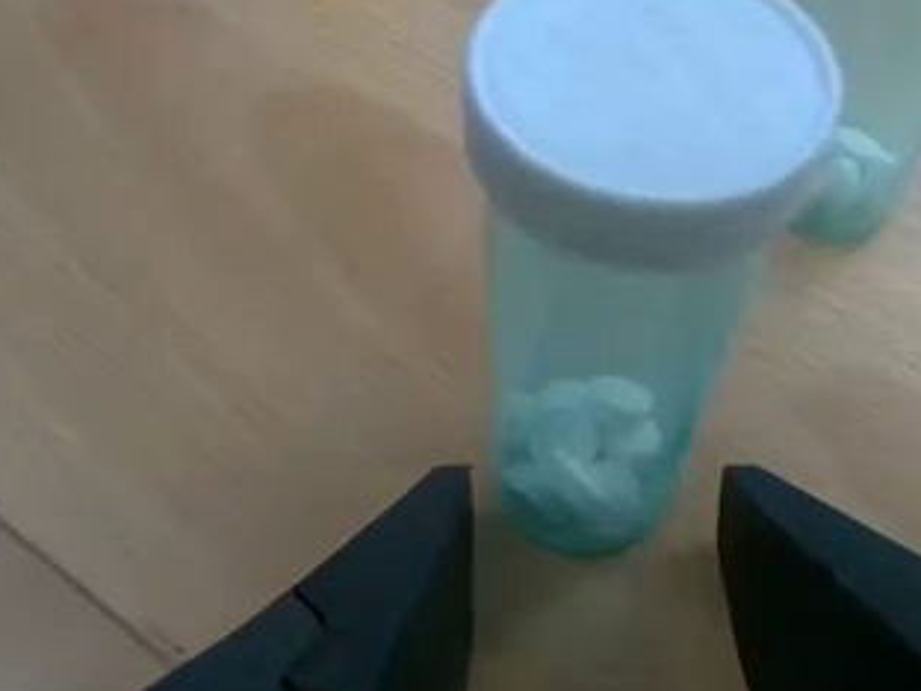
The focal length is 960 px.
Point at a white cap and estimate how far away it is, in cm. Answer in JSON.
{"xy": [650, 75], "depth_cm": 6.5}
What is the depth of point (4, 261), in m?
0.13
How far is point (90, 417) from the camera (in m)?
0.12
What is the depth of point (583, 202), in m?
0.06
